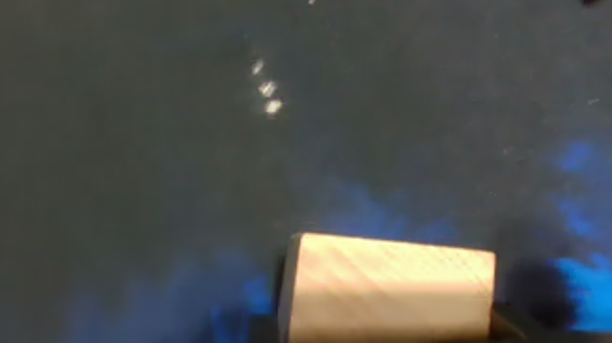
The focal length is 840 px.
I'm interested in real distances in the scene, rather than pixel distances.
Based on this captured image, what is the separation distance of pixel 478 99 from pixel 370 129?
0.043m

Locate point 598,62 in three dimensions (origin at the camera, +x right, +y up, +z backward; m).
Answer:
(0.112, 0.042, -0.336)

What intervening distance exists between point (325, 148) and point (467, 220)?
6.1 cm

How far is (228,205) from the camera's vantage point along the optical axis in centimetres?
32.5

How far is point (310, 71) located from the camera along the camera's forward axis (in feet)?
1.079

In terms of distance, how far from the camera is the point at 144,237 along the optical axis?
1.056 feet

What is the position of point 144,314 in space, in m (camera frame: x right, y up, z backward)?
(-0.062, -0.054, -0.321)

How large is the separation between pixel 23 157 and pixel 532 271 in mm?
200

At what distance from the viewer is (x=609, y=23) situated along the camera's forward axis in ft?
1.105

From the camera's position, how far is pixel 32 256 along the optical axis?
31.9 cm

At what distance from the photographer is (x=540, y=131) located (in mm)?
333

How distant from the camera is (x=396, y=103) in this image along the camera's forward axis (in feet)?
1.084

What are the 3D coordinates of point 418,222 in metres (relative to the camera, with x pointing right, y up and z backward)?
(0.043, -0.019, -0.329)

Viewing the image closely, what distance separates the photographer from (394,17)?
1.088 ft

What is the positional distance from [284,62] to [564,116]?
4.31 inches

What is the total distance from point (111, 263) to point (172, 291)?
2.6cm

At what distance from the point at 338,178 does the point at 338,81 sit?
0.124ft

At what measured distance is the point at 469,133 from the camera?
1.088 ft
